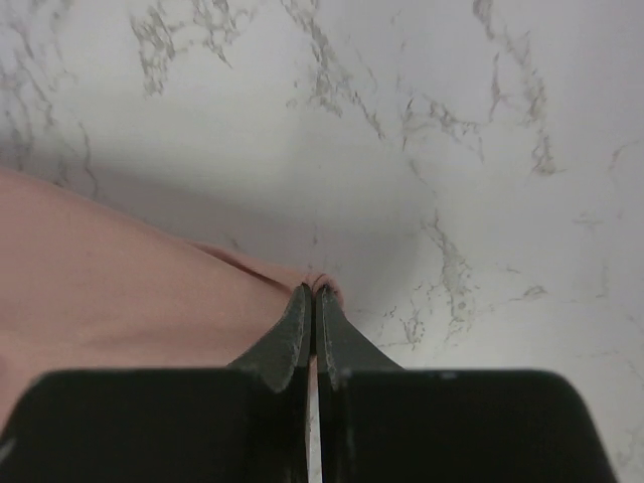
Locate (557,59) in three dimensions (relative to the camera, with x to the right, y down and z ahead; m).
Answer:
(0.134, -0.102, 0.218)

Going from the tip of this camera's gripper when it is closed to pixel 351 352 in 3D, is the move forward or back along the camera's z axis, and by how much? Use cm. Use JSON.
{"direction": "back", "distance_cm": 6.3}

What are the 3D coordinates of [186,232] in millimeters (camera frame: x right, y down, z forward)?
(-83, -6, 244)

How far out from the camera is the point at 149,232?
244 mm

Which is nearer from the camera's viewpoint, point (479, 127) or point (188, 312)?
point (479, 127)

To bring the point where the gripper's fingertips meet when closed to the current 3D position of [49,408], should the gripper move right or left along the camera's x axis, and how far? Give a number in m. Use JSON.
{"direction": "left", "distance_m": 0.021}

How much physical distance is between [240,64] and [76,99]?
0.349ft

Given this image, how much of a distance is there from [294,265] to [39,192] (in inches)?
6.46

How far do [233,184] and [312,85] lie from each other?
75 mm

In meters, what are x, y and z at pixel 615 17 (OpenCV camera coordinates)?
(0.162, -0.123, 0.214)

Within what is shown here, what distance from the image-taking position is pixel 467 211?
230 mm

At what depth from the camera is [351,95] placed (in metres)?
0.23

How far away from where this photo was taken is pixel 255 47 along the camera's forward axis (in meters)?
0.23

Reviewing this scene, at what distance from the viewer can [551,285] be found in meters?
0.23

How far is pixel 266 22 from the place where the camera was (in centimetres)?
23.0

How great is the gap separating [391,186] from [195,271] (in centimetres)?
12.9

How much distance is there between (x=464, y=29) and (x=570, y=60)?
0.06 meters

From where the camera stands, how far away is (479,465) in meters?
0.03

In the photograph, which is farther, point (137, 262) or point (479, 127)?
point (137, 262)

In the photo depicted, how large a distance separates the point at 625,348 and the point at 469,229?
116mm

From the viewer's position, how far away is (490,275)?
0.23m

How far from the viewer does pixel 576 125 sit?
22.1 cm

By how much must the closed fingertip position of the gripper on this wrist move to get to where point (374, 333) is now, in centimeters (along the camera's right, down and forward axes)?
(3.5, 3.5, 9.1)

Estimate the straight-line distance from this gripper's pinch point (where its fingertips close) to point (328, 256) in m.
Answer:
0.09
